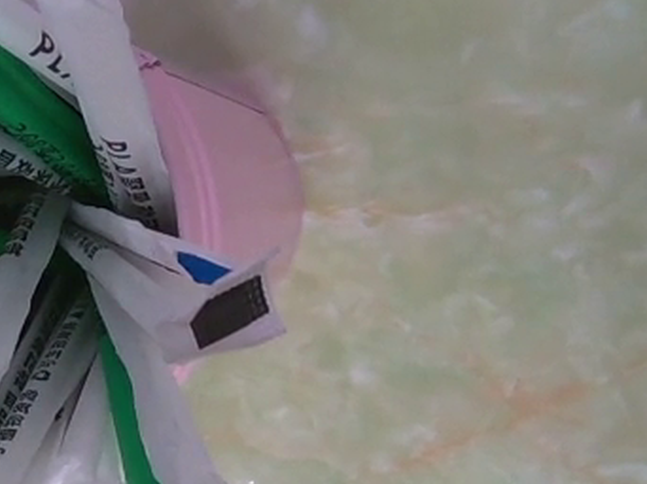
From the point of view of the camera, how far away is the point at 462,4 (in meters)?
0.275

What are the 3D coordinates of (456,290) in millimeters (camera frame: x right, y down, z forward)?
(49, 18, 285)

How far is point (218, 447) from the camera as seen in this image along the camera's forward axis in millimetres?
300

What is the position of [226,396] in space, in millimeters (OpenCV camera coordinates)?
(-40, 63, 298)

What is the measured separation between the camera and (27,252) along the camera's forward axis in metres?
0.148

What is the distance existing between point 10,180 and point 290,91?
12.8cm

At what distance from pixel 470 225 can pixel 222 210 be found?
0.149 metres

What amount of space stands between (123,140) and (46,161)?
4.5 cm

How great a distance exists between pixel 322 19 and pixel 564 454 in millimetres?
185

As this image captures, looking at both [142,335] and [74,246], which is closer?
[142,335]

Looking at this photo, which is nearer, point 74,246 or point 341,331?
point 74,246

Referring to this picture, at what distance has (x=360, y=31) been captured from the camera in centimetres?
27.9

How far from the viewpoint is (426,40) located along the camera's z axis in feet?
0.909

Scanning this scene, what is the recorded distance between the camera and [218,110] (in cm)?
19.3

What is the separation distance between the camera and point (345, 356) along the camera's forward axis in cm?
29.2

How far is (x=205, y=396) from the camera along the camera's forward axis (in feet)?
0.980

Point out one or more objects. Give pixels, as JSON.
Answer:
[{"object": "pink holder", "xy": [243, 197]}]

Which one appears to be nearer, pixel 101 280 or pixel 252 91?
pixel 101 280
